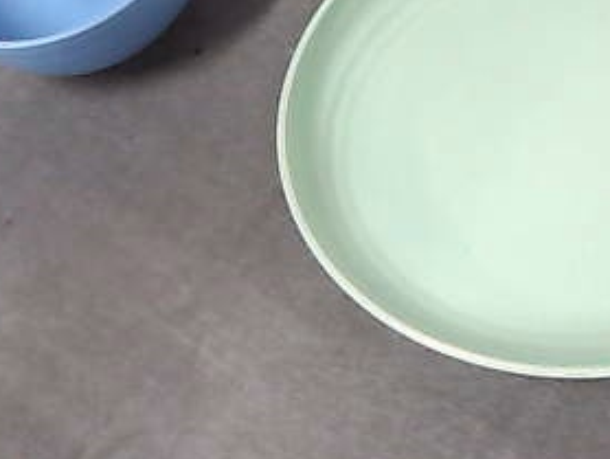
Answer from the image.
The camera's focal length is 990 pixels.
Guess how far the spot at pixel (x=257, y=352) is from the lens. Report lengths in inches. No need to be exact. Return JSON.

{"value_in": 14}

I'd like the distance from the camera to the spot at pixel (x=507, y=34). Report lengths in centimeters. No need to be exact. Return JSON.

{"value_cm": 39}

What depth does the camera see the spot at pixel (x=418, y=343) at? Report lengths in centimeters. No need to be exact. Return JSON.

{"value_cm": 35}

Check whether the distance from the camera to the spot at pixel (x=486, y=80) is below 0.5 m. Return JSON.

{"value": true}

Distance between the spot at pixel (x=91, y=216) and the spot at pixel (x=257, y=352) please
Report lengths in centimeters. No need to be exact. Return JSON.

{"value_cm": 10}

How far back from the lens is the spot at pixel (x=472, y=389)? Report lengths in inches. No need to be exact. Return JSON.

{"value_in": 13}

